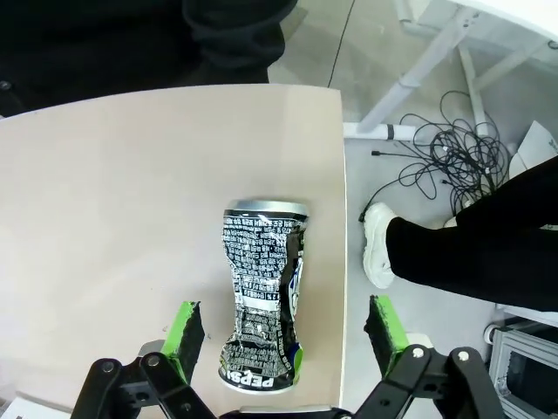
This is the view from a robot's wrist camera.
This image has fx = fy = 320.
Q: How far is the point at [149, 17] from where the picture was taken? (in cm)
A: In this image, the depth of the point at [149, 17] is roughly 21.7cm.
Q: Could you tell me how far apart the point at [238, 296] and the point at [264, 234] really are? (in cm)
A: The distance from the point at [238, 296] to the point at [264, 234] is 4.0cm.
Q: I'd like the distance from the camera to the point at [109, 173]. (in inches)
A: Along the camera's viewing axis, the point at [109, 173] is 8.4in out.
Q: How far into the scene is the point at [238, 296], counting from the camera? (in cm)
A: The point at [238, 296] sits 17.5cm from the camera.
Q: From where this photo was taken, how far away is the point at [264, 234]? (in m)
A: The point at [264, 234] is at a depth of 0.166m.
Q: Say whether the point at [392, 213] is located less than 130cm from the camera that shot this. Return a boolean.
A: true
